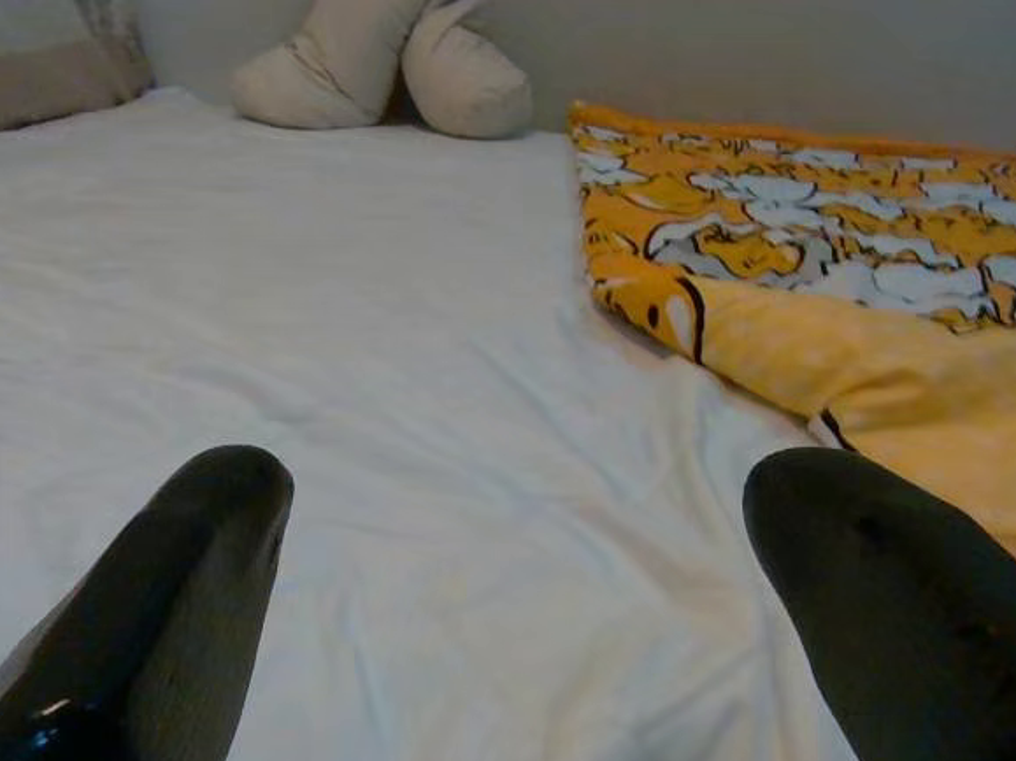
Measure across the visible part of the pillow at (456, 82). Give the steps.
Physical size ≈ 15.3 cm
Edge pixels: (417, 108), (501, 54)
Size in pixels = √((501 - 417)² + (108 - 54)²) = 100 px
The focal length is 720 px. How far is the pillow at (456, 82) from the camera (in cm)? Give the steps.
Distance from the camera = focal length · physical size / size in pixels = 720 · 15.3 / 100 = 110.2 cm
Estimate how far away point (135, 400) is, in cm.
41.6
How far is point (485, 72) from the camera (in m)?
1.07
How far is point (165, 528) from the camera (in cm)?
7.5
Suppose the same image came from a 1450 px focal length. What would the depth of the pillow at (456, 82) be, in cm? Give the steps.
Distance from the camera = focal length · physical size / size in pixels = 1450 · 15.3 / 100 = 221.8 cm
